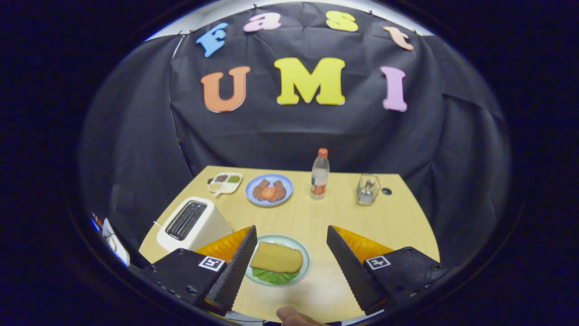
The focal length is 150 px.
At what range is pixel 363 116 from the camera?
68.2 centimetres

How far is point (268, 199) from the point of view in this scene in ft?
1.857

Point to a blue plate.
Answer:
(269, 190)

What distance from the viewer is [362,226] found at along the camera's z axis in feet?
1.429

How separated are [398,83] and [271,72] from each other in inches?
27.86

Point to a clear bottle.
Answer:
(320, 174)

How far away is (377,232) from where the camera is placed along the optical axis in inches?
15.52

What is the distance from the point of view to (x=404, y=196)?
0.520m

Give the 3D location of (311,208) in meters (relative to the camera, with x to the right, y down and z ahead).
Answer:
(0.070, 0.187, 0.543)

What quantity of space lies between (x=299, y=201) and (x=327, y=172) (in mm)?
181

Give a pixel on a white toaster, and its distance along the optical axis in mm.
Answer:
[192, 222], 287 mm

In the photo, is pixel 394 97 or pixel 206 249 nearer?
pixel 206 249

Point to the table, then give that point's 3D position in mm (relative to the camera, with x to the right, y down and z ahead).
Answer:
(353, 217), at (221, 220, 480)

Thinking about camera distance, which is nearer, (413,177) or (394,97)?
(394,97)

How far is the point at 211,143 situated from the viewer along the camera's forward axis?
2.657 ft

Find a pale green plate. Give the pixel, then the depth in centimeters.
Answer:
[304, 253], 34.1 centimeters

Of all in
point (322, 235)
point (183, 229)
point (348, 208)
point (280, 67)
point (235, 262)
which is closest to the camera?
point (235, 262)

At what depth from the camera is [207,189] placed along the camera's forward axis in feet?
2.008

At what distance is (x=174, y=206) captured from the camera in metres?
0.489

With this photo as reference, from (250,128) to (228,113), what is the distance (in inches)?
6.77

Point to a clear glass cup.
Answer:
[367,189]

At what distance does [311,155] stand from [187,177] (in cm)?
92.6

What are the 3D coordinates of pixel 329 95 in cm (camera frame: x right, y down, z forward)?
(18.7, -41.7, 65.6)
